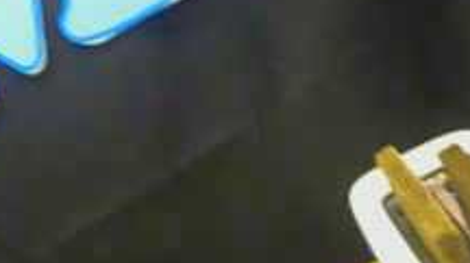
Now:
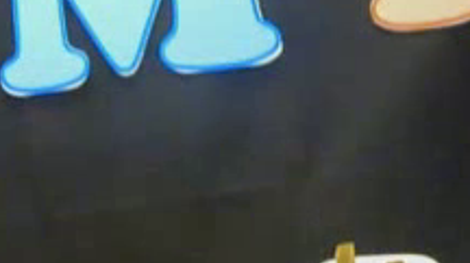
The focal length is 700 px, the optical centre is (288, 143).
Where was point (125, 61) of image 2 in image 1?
[27, 58]
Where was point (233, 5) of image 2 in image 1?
out of view
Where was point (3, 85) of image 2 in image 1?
out of view
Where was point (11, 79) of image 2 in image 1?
out of view
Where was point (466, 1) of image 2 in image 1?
out of view
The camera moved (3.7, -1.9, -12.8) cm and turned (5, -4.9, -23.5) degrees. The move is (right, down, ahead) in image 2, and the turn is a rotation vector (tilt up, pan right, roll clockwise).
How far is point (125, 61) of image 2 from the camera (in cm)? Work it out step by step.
Match in image 1: (27, 58)
Lens distortion: too large to triangulate
Estimated depth ≈ 84.6 cm
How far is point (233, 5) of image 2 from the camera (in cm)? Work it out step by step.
Match in image 1: out of view, so can't triangulate
Estimated depth ≈ 86.0 cm
